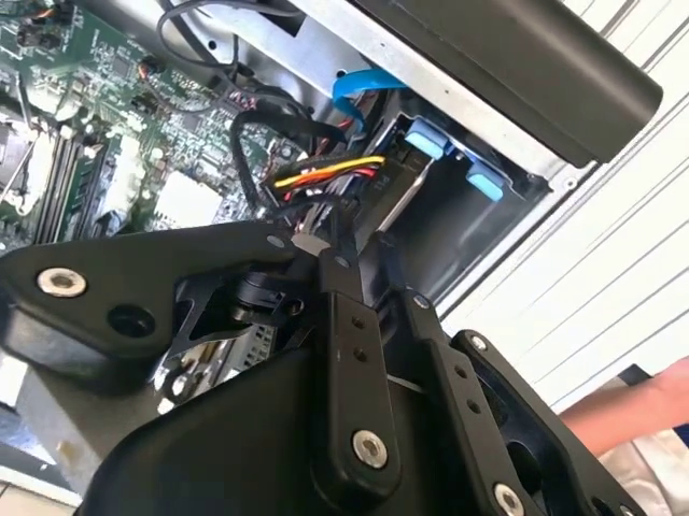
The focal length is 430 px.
Query: Guess how far the spot at pixel column 176, row 116 is from the lens.
A. 32 cm
B. 21 cm
Result: A
Query: Which is farther from the spot the photo was taken from, the spot at pixel column 542, row 307 or the spot at pixel column 295, row 442?
A. the spot at pixel column 542, row 307
B. the spot at pixel column 295, row 442
Result: A
Query: I'd like to know which is nearer the camera: the spot at pixel column 524, row 375 or the spot at pixel column 172, row 427.
A. the spot at pixel column 172, row 427
B. the spot at pixel column 524, row 375
Result: A
Query: Distance, the spot at pixel column 295, row 442 to the spot at pixel column 216, row 52?
A. 31 cm
B. 15 cm
C. 131 cm
D. 64 cm
Result: A
Query: dist the spot at pixel column 172, row 427 to the spot at pixel column 542, row 307?
A. 22 cm
B. 39 cm
Result: B
